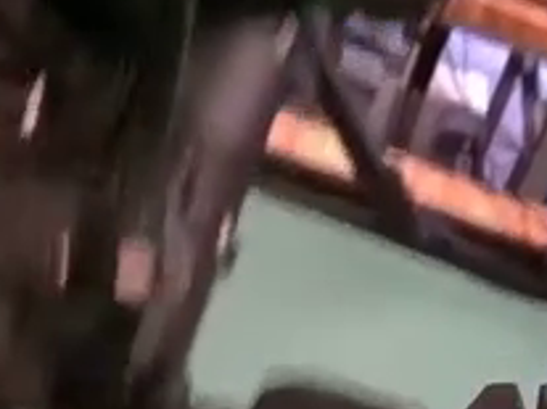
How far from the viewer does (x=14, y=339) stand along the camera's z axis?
0.160m

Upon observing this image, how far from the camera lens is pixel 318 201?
661 millimetres

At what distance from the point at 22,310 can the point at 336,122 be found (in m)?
0.468

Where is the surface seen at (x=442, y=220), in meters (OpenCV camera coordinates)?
(0.130, 0.012, 0.650)

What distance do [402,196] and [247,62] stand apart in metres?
0.415

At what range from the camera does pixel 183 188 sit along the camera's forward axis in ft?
0.670

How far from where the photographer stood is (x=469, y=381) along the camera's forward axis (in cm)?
50.5

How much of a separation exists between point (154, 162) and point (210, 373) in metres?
0.281

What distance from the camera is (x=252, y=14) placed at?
0.224m

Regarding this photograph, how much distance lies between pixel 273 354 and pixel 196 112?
0.977 ft

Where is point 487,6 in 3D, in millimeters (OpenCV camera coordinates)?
(367, -340, 1456)

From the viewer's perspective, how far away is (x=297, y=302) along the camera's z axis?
54.0cm

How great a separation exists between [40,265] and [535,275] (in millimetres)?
516

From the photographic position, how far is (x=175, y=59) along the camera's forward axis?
0.663 ft

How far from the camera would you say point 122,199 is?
7.04 inches

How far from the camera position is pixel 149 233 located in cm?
18.6

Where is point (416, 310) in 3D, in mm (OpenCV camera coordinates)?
(96, 70, 566)
